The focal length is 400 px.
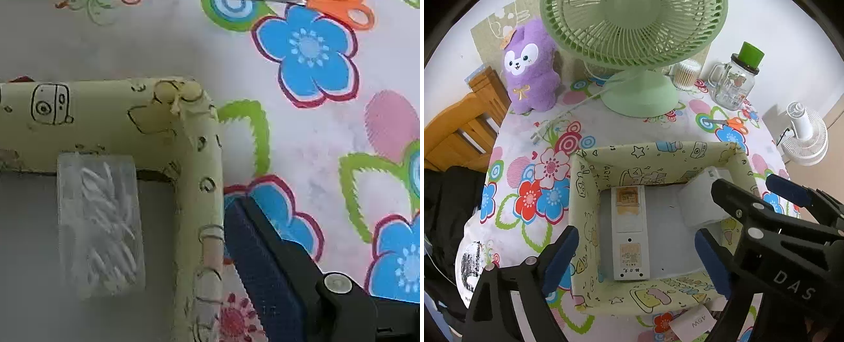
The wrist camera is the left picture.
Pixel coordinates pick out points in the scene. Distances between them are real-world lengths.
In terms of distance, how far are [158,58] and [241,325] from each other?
0.596 feet

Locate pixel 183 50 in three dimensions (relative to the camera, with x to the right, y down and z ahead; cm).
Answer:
(-1.7, -8.3, 26.8)

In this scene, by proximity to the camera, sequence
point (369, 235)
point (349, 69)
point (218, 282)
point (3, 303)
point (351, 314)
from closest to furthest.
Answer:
point (351, 314) < point (218, 282) < point (3, 303) < point (369, 235) < point (349, 69)

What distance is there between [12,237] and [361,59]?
0.272m

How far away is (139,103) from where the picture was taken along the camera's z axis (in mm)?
149

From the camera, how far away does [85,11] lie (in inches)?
10.59

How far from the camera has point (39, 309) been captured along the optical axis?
20.4 centimetres

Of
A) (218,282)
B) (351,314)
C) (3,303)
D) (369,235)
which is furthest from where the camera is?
(369,235)

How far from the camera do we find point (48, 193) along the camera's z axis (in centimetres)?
22.3

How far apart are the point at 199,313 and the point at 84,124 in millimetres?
89

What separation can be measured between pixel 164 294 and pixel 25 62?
0.184 m

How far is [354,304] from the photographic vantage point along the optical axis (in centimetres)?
8.2

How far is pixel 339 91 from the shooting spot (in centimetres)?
27.3

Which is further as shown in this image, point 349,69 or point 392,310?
point 349,69

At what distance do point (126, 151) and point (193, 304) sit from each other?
8.2 centimetres

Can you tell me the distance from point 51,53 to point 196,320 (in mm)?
213

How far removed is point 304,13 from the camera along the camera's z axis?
11.41 inches

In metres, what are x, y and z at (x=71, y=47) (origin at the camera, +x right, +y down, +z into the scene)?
(-0.097, -0.087, 0.259)

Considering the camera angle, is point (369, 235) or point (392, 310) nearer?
point (392, 310)

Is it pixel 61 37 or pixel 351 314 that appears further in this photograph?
pixel 61 37

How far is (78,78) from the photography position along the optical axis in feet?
0.830

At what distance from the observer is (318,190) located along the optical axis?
251 mm

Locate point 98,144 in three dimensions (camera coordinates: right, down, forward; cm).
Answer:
(-5.1, -1.2, 17.6)
